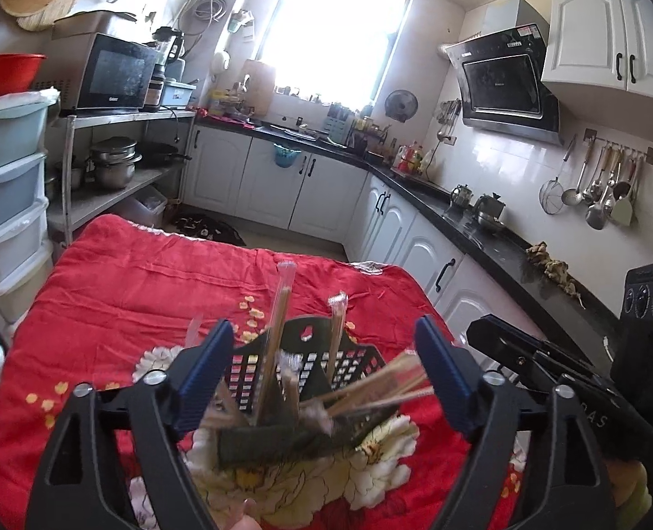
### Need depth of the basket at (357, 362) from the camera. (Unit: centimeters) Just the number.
29.9

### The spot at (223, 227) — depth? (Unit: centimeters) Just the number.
187.7

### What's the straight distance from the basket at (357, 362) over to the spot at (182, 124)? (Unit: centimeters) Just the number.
184.5

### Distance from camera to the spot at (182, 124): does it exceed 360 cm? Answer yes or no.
No

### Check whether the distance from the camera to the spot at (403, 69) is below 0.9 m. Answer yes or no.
No

